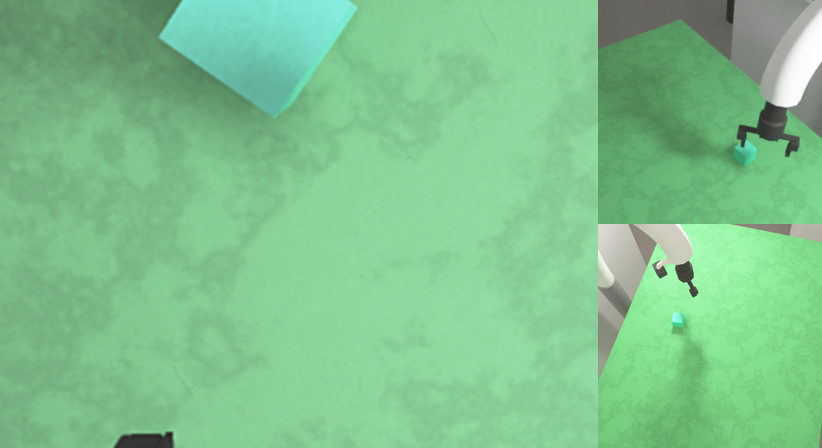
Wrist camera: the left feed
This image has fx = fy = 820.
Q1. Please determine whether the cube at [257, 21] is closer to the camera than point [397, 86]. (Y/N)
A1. Y

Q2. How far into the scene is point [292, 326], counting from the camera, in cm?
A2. It's about 31.1 centimeters away.

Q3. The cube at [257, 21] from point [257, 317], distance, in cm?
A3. About 11.6 centimeters.

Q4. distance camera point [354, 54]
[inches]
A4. Around 11.2 inches.

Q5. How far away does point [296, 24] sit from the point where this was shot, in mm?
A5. The depth is 244 millimeters.

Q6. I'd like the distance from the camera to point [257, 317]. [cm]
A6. Depth: 31.1 centimeters.

